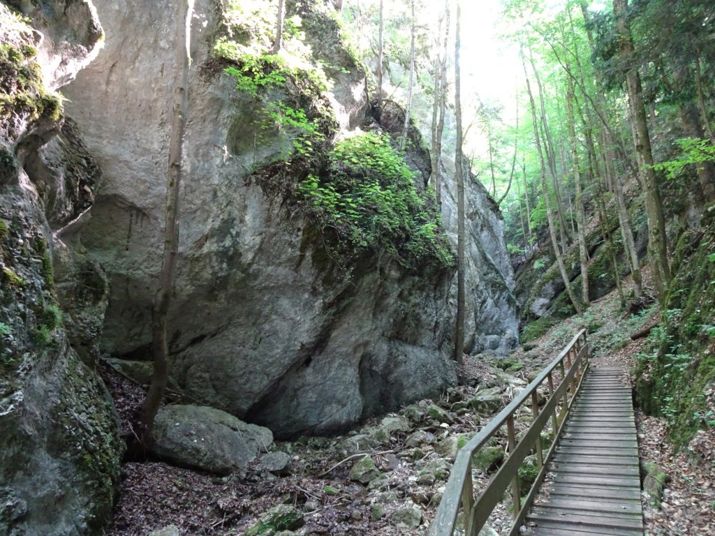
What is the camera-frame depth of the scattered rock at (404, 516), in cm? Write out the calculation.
Opposite edges: (391, 516), (422, 516)
True span parallel to the image plane ≈ 38.2 cm
Span in pixels = 422 - 391 = 31 px
Focal length ≈ 420 px
Depth = focal length × true span / span in pixels = 420 × 38.2 / 31 = 517.5 cm
